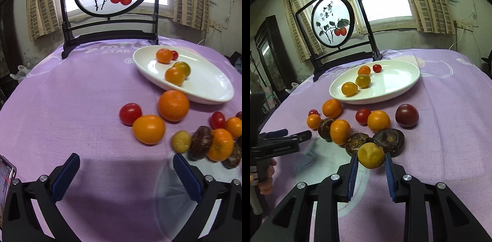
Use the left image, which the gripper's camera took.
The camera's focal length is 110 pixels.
- distance from camera to point (162, 45): 36.6cm.
- distance from camera to point (171, 216): 8.3cm.
- distance from camera to point (82, 78): 23.2cm.
